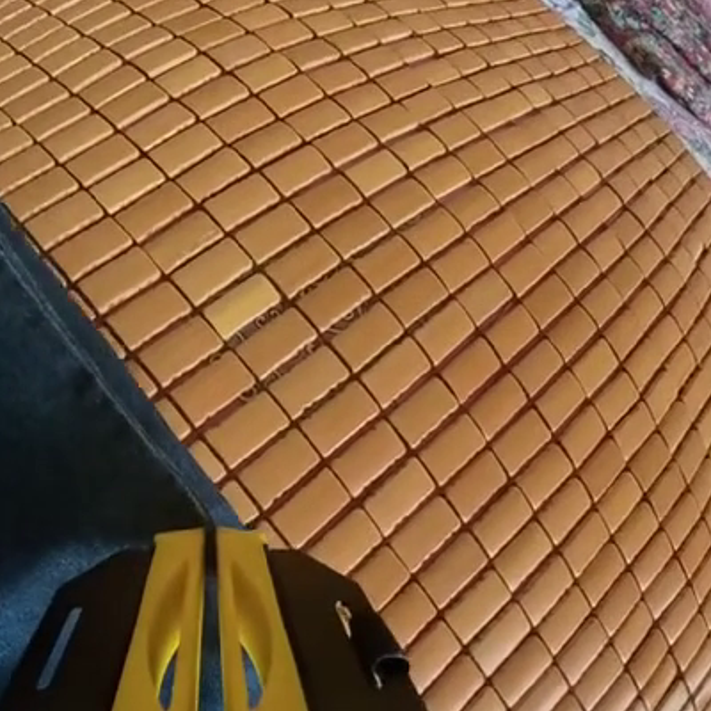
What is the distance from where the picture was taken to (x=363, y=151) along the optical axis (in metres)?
0.30

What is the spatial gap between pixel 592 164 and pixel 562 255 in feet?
0.41

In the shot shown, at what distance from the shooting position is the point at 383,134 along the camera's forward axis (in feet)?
1.02

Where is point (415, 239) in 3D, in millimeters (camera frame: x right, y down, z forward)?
(34, -65, 286)

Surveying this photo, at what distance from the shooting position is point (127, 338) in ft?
0.71

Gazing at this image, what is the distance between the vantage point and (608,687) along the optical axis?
22.8 centimetres

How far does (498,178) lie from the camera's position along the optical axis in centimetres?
33.0

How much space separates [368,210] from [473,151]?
10.3 centimetres

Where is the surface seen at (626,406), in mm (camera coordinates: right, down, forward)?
(170, 19, 298)

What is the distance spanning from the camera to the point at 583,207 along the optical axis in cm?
35.6

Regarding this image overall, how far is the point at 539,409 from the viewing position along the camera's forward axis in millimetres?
271

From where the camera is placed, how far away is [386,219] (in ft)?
0.94

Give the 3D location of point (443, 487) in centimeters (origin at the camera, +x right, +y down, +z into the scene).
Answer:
(4.4, 6.1, 23.7)

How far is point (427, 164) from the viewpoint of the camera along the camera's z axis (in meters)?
0.31

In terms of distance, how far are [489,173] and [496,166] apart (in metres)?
0.01
